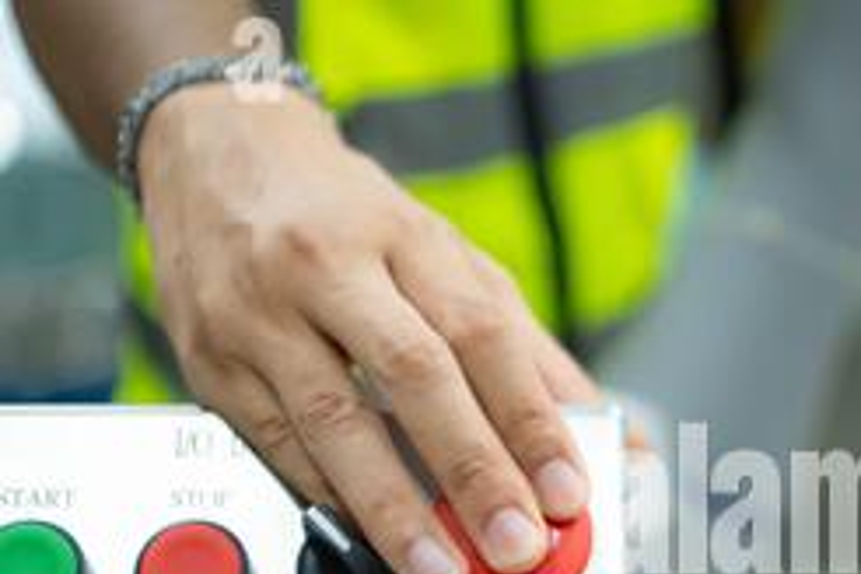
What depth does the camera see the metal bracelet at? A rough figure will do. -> 93 centimetres.
